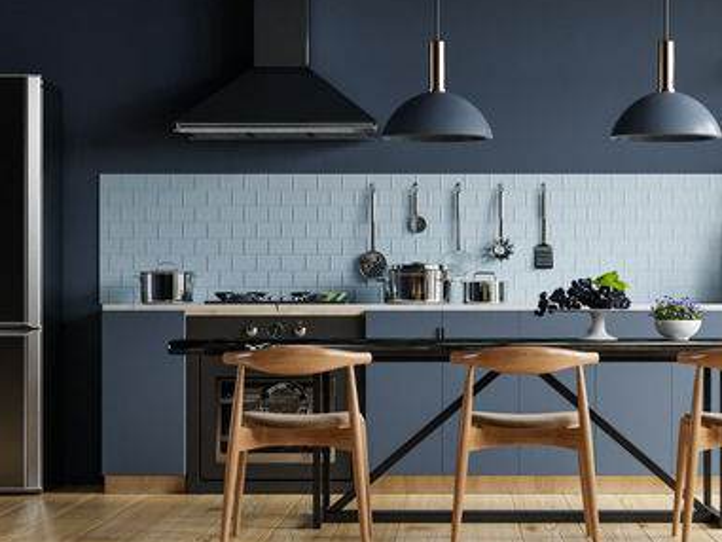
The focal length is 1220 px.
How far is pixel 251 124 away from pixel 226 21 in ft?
2.69

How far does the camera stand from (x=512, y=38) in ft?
21.9

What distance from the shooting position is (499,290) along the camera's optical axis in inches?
256

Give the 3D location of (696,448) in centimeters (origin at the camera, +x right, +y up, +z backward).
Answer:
(128, -68, -461)

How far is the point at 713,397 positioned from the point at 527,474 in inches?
40.1

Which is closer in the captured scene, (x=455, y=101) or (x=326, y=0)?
(x=455, y=101)

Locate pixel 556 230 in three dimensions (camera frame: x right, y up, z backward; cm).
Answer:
(107, 22, -665)

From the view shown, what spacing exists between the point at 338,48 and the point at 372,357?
2.55 m

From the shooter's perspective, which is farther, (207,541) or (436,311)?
(436,311)

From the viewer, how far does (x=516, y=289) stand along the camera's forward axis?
21.9ft

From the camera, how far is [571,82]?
664cm

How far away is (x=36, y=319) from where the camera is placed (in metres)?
6.33

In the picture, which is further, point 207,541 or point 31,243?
point 31,243

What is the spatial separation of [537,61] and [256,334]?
7.03 feet

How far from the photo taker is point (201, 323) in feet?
20.7

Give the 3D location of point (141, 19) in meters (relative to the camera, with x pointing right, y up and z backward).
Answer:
(-1.21, 1.39, -6.81)

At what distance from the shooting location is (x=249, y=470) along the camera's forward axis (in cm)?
620

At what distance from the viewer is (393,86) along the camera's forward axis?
674cm

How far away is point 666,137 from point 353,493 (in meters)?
2.01

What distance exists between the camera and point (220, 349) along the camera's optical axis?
15.9 ft

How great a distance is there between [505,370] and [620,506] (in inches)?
56.4
